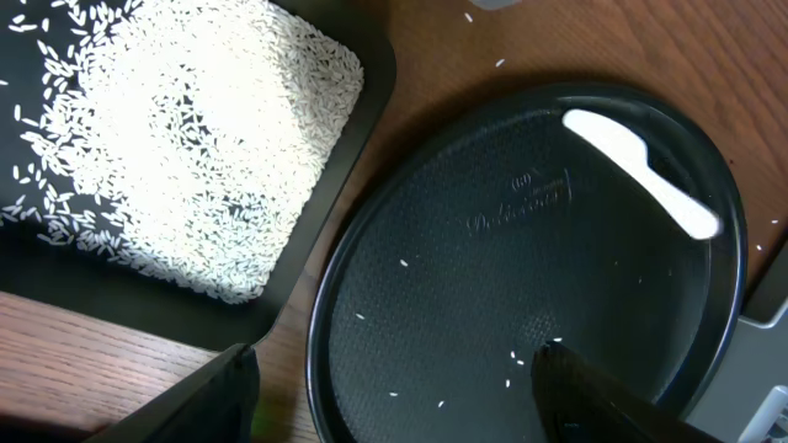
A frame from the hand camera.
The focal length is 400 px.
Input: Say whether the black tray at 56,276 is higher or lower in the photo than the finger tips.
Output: Higher.
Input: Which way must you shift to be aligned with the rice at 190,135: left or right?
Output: Left.
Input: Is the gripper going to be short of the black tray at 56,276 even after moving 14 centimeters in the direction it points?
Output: No.
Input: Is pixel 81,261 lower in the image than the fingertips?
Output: No.
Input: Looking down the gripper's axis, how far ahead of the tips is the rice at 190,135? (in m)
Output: 0.139 meters.
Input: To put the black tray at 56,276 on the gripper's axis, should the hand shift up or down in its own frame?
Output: Down.
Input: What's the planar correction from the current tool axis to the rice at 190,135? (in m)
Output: Left: 0.110 meters, up: 0.020 meters.
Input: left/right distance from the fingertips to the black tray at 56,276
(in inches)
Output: Left: 6.8 inches.
